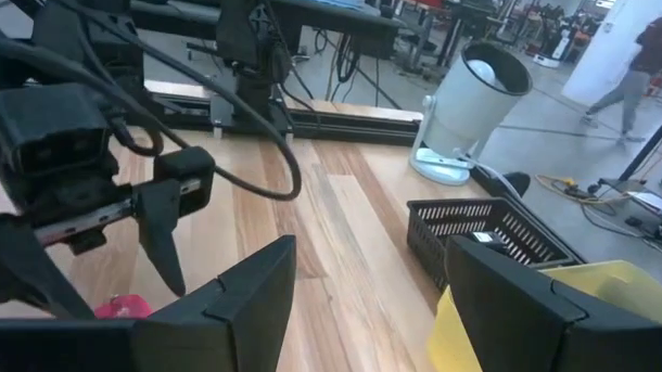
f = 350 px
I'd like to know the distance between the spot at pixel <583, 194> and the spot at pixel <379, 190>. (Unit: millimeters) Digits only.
3003
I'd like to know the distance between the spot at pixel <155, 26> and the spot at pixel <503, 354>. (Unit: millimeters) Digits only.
1012
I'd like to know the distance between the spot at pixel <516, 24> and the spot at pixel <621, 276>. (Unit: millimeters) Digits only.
5409
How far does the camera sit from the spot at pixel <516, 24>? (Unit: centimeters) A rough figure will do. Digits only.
473
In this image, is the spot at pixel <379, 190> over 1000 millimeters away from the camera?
No.
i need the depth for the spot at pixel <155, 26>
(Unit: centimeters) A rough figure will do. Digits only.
87
